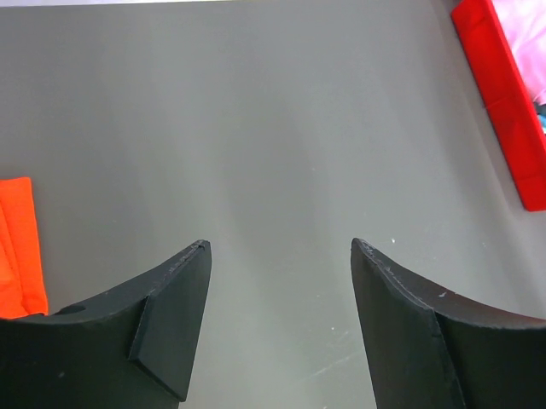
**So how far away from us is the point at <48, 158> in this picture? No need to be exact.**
Roughly 36 centimetres.

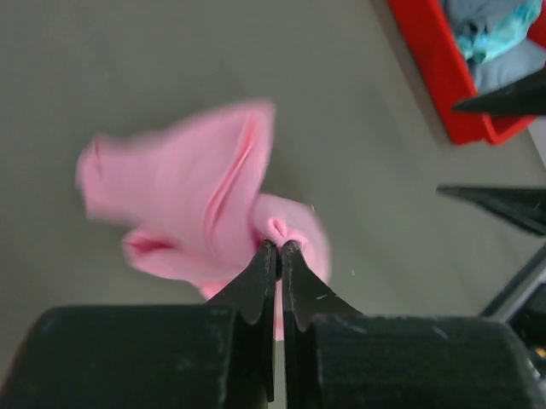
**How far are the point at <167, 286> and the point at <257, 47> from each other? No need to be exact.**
The distance is about 32 centimetres.

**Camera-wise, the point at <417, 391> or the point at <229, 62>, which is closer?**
The point at <417, 391>, it seems.

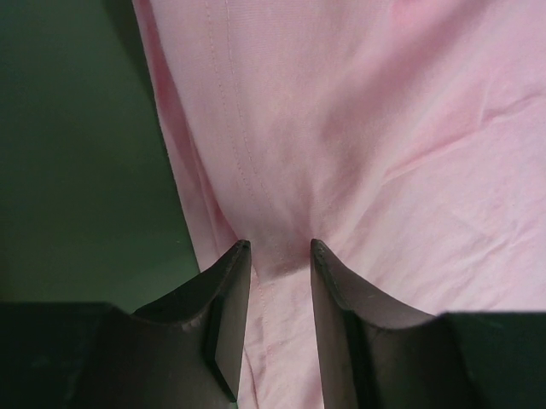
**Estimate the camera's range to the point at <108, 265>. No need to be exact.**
Approximately 14 centimetres.

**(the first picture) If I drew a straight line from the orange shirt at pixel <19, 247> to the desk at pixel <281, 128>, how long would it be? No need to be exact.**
Roughly 33 centimetres in a straight line.

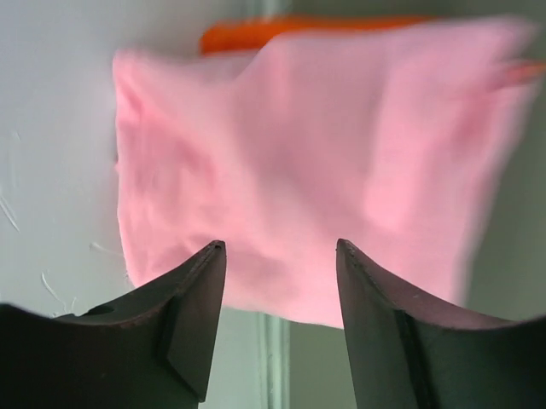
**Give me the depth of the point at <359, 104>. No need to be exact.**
The depth is 19 centimetres.

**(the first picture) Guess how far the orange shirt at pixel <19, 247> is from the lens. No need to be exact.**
Looks like 32 centimetres.

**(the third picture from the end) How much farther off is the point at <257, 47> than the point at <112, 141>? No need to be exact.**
It's 8 centimetres farther away.

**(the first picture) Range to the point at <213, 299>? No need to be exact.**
It's 38 centimetres away.

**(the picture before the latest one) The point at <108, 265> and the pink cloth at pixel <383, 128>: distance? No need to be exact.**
roughly 13 centimetres

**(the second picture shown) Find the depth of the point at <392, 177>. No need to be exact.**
I'd estimate 51 centimetres.

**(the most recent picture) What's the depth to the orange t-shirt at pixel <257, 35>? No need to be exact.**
Roughly 23 centimetres.

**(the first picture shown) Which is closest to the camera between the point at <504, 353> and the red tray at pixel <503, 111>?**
The point at <504, 353> is closer to the camera.

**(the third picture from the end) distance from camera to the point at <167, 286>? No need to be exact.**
It's roughly 36 centimetres from the lens.

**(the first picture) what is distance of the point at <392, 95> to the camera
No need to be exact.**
About 54 centimetres.

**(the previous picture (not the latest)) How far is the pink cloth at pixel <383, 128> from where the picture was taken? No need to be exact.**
It's 15 centimetres away.

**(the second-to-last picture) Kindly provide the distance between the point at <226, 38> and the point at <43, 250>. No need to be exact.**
I'd say 10 centimetres.

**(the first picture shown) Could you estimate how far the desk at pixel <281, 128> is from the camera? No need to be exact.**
Maybe 46 centimetres.

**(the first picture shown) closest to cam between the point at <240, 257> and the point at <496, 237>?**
The point at <240, 257> is the nearer one.

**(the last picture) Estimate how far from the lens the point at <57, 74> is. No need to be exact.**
I'd say 18 centimetres.

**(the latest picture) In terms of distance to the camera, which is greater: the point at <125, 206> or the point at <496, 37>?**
The point at <125, 206> is the more distant one.

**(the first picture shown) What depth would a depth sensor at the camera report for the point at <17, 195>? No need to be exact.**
It's about 32 centimetres away.

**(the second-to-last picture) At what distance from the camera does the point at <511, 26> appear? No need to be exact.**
It's 17 centimetres away.

